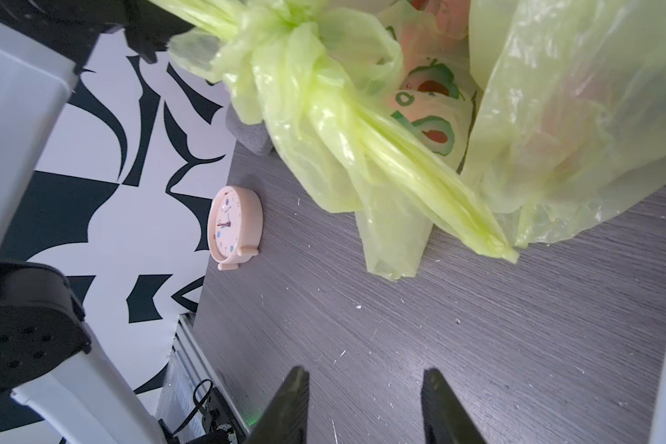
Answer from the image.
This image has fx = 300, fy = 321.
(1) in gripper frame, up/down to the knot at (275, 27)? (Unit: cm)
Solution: 9.6 centimeters up.
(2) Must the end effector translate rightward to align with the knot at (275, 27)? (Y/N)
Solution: N.
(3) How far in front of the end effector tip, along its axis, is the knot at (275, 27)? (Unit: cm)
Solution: 8.7 centimeters.
